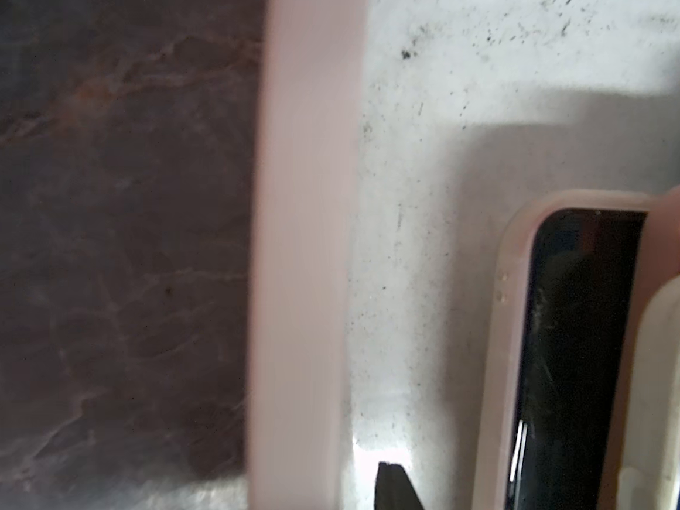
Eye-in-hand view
Q: Work out how far the pale-cased phone at (572, 400) is from the surface at (53, 173). I need it in centimetres. Format: JSON
A: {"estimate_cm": 14.0}
Q: How much distance separates the camera from the surface at (69, 48) (centimetres)? Format: JSON
A: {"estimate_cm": 10.0}
Q: How much distance separates the camera from the surface at (614, 78) (centimetres)? Format: JSON
A: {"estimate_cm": 10.9}
Q: Need depth of the pale-cased phone at (572, 400) from the camera. I need it in centimetres. Format: JSON
A: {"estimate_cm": 9.7}
Q: camera to the surface at (120, 43) distance pls
I need it in centimetres. Format: JSON
A: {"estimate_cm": 10.2}
Q: Which one is less deep in the scene, the surface at (53, 173) or the surface at (403, 461)? Format: JSON
A: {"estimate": "surface at (53, 173)"}
Q: Under 17 cm from the camera, the surface at (423, 403)? Format: JSON
A: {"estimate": true}
